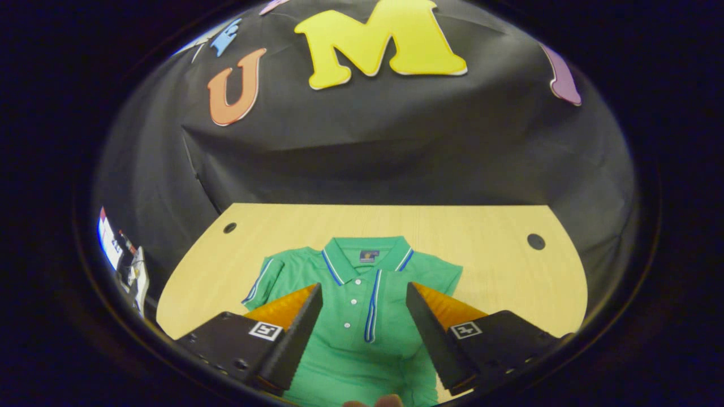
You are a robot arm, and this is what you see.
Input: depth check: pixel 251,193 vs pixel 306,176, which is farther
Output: Pixel 251,193
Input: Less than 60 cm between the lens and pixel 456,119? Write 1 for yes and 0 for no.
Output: 1
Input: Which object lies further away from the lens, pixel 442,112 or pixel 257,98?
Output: Pixel 257,98
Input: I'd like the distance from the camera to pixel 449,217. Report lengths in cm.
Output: Approx. 39 cm
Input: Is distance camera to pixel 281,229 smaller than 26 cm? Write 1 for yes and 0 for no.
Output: 0
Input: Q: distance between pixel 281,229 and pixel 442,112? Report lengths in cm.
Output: Approx. 48 cm
